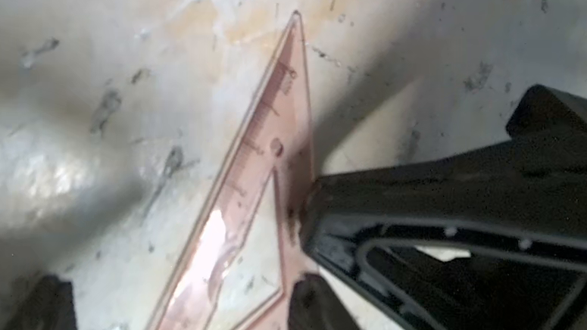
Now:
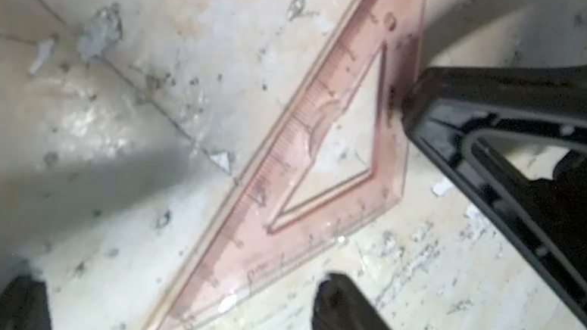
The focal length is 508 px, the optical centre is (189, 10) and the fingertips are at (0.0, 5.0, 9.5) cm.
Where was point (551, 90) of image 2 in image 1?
[433, 188]
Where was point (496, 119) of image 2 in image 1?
[384, 228]
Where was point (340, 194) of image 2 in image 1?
[254, 323]
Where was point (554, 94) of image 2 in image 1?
[435, 192]
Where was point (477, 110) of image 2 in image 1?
[365, 221]
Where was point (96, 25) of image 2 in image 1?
out of view
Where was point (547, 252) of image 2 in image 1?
out of view
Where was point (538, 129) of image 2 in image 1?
[424, 233]
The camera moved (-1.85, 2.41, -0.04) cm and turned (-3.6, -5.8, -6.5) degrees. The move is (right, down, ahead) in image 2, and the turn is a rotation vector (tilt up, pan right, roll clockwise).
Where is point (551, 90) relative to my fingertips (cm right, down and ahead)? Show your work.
In image 1: (433, 188)
Lens distortion: small
Corrected for the turn = (433, 188) rotated by (3.6, 5.8, 6.5) degrees = (472, 191)
Shift in y = 191 − 90 = 101 px
Pixels from centre = 191 − 10 = 181 px
Depth = (focal length × move down − pixels from centre × move ahead) / shift = (508 × 2.41 − 181 × (-0.04)) / 101 = (1224.28 − (-7.24)) / 101 = 1231.52 / 101 = 12.2 cm
Right of the camera ≈ 8.8 cm
Down from the camera ≈ 1.8 cm
Offset = (right, down, depth) − fingertips = (8.8, 1.8, 12.2) − (0.0, 5.0, 9.5) = (8.8, -3.2, 2.7) cm
Between the fingers? no
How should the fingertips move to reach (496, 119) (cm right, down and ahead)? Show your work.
In image 1: (384, 228)
Lens distortion: small
Corrected for the turn = (384, 228) rotated by (3.6, 5.8, 6.5) degrees = (414, 223)
Shift in y = 223 − 119 = 104 px
Pixels from centre = 223 − 10 = 213 px
Depth = (focal length × move down − pixels from centre × move ahead) / shift = (508 × 2.41 − 213 × (-0.04)) / 104 = (1224.28 − (-8.52)) / 104 = 1232.8 / 104 = 11.9 cm
Right of the camera ≈ 7.3 cm
Down from the camera ≈ 2.4 cm
Offset = (right, down, depth) − fingertips = (7.3, 2.4, 11.9) − (0.0, 5.0, 9.5) = (7.3, -2.6, 2.4) cm
Between the fingers? no
